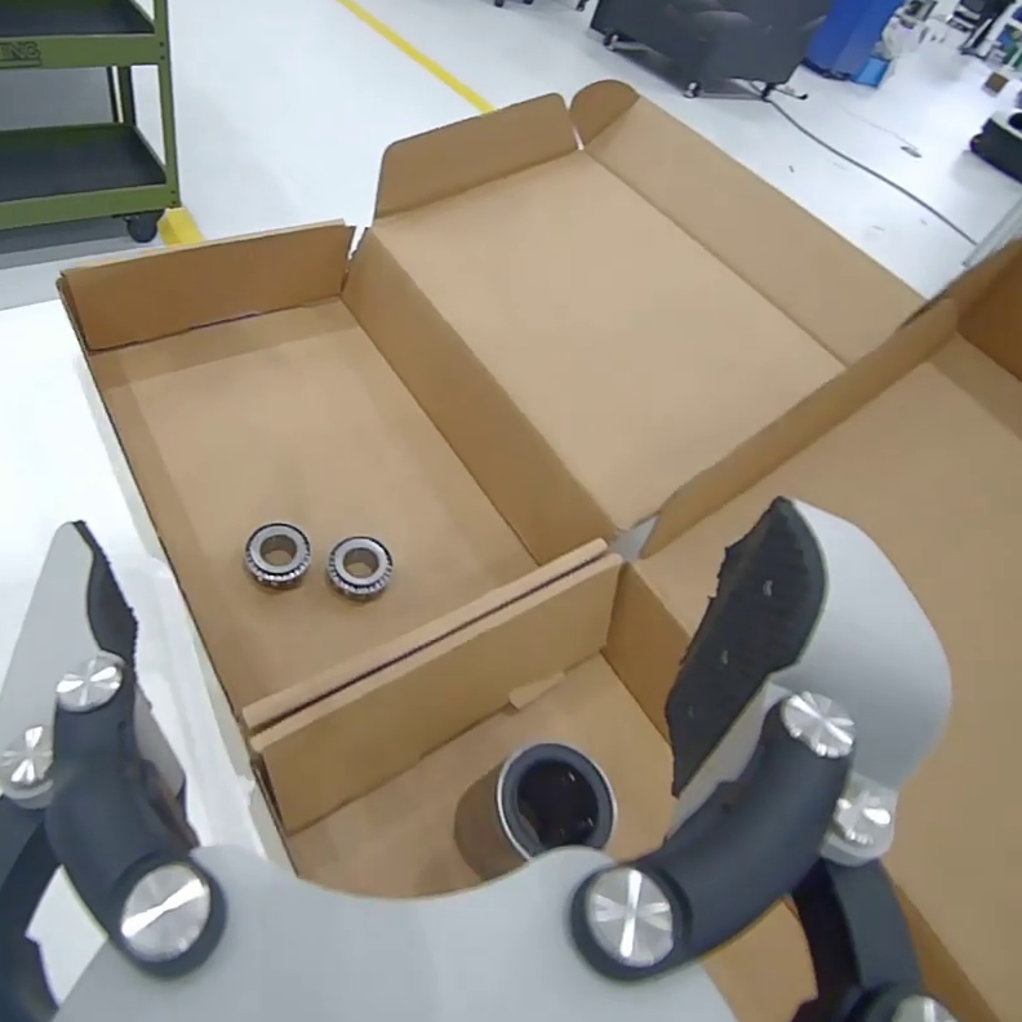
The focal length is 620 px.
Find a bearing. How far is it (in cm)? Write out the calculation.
Position in the image: (276, 551)
Edges: (277, 523), (277, 589)
Apparent size = 589 - 523 = 66 px
Real size: about 3.9 cm
Distance from the camera = focal length * real size / apparent size = 620 * 3.9 / 66 = 36.6 cm
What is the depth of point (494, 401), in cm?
39.6
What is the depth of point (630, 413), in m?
0.380
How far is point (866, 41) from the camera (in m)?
3.499
